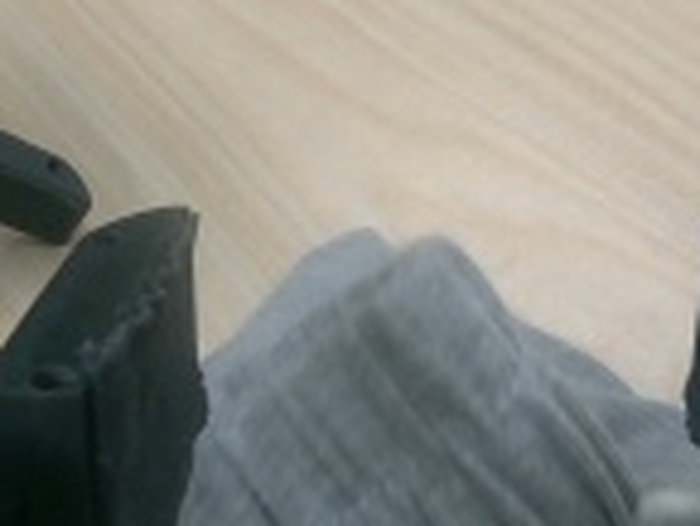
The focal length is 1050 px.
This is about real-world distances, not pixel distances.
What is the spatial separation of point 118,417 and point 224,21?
0.217 metres

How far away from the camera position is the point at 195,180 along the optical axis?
251 mm

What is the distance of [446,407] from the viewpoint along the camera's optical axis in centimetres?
18.7

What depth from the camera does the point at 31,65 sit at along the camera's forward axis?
0.937 feet

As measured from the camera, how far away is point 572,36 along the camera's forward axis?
0.814 ft

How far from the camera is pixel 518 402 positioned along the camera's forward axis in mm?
184

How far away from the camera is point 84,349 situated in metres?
0.075

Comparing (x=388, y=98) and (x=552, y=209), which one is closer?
(x=552, y=209)

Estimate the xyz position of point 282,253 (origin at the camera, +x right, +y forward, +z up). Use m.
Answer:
(-0.015, 0.234, 0.002)

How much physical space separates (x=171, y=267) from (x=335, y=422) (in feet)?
0.349

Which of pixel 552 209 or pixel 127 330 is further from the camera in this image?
pixel 552 209

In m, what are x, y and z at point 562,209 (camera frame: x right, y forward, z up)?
(0.045, 0.223, 0.011)

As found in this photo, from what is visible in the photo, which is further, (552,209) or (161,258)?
(552,209)

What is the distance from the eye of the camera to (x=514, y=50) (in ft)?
0.819

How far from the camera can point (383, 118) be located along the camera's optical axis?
0.248m

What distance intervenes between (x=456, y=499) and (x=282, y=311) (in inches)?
2.02

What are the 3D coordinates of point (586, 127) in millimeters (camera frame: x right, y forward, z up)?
(53, 233, 30)

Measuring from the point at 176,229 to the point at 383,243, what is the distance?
0.118m

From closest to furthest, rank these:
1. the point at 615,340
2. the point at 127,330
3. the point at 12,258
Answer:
1. the point at 127,330
2. the point at 615,340
3. the point at 12,258

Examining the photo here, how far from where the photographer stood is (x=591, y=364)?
0.197m

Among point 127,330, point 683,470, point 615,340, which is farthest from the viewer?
point 615,340

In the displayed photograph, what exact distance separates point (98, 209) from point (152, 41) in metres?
0.055
